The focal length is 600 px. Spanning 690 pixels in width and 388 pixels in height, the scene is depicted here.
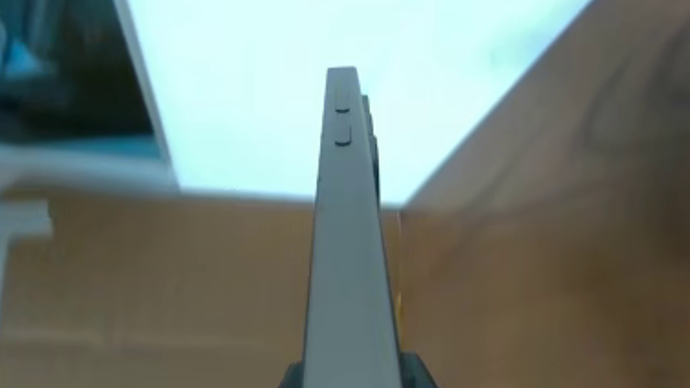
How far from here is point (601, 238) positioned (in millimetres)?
409

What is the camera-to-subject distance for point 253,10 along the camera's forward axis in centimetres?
47.8

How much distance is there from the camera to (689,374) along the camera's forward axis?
1.051 ft

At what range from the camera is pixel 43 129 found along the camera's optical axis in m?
0.881

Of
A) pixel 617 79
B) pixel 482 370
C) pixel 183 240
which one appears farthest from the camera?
pixel 183 240

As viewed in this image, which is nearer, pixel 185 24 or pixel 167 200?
pixel 185 24

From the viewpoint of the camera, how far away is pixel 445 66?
0.542m

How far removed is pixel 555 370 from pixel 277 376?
473mm

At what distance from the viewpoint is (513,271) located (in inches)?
21.28

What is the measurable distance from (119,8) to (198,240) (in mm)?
448

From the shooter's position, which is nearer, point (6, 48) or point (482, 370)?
point (482, 370)

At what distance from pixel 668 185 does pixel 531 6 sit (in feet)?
0.594

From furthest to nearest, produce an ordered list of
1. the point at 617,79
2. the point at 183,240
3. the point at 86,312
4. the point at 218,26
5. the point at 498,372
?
1. the point at 183,240
2. the point at 86,312
3. the point at 498,372
4. the point at 218,26
5. the point at 617,79

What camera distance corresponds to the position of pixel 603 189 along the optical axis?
1.346 feet

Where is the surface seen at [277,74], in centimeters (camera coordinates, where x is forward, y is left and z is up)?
(57.6, 6.6, 11.6)

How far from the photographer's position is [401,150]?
0.733m

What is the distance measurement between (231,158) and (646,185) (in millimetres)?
546

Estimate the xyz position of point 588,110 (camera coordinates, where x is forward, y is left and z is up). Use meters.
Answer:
(0.436, -0.178, 0.061)

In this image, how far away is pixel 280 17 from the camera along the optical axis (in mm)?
486

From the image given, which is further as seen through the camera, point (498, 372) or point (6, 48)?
point (6, 48)

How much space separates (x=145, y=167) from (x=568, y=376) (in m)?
0.683

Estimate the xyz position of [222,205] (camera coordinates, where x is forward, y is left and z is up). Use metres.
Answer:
(0.908, 0.188, -0.018)

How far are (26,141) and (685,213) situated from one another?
2.851 ft
